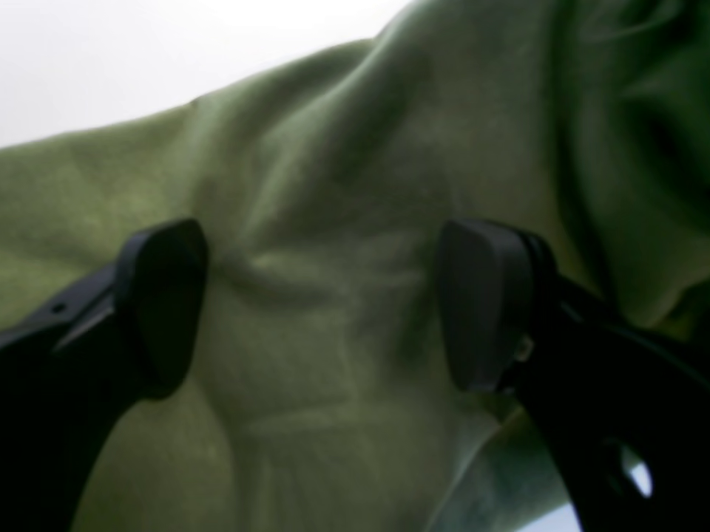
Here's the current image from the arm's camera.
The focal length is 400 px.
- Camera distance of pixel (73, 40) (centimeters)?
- About 11.8 centimeters.
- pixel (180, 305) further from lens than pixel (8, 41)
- No.
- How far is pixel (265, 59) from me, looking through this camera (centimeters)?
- About 12.8 centimeters.
